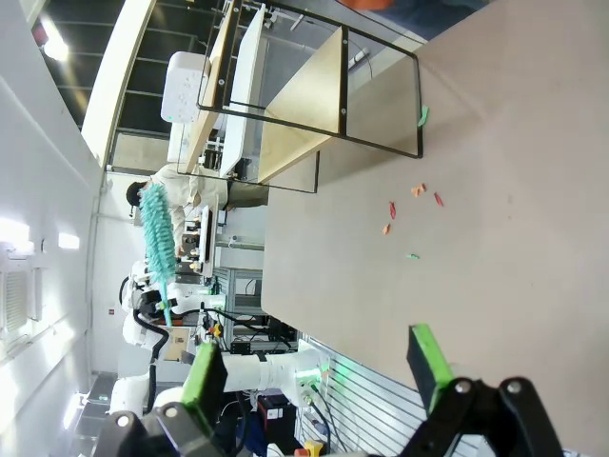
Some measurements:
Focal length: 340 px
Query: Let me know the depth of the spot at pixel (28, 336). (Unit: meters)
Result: 2.346 m
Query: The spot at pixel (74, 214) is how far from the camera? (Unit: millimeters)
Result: 3666 mm
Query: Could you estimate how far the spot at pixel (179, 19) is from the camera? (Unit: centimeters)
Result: 449.4 cm
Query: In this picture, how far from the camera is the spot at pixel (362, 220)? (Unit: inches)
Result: 27.1 in
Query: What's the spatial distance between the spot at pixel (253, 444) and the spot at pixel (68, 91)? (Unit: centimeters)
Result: 514.3 cm
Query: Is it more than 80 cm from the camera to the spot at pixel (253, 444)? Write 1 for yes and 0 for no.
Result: 1
